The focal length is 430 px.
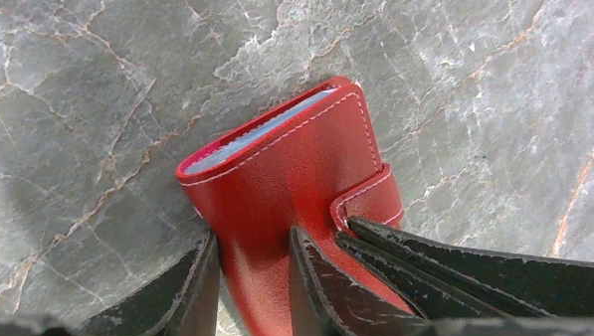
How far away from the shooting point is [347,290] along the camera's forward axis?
0.301ft

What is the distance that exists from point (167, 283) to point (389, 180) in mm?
100

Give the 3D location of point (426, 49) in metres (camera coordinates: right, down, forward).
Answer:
(0.056, -0.052, 0.195)

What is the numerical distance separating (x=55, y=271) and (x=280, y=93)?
95mm

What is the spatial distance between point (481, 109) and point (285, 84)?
116mm

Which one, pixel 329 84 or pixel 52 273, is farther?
pixel 329 84

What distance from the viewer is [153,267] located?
139 mm

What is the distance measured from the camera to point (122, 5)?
0.12 meters

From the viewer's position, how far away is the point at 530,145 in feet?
0.83

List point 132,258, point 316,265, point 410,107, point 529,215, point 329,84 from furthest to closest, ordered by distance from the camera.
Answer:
point 529,215 > point 410,107 > point 329,84 > point 132,258 > point 316,265

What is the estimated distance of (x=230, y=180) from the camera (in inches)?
5.13

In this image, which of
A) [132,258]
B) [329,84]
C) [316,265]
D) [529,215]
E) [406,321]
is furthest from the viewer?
[529,215]

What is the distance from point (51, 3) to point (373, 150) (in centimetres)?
11.4

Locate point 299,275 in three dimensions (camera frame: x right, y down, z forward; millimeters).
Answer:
(1, 26, 105)

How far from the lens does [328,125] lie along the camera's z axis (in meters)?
0.15

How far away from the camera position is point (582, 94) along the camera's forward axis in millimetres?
275

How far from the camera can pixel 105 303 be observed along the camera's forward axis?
132 mm

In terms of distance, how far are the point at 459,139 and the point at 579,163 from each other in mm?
122

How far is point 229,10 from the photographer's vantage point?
142mm

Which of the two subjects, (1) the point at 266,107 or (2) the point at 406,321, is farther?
(1) the point at 266,107

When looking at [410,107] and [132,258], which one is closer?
[132,258]

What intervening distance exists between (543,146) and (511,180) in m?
0.03

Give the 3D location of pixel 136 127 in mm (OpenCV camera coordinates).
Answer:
(-50, -12, 130)
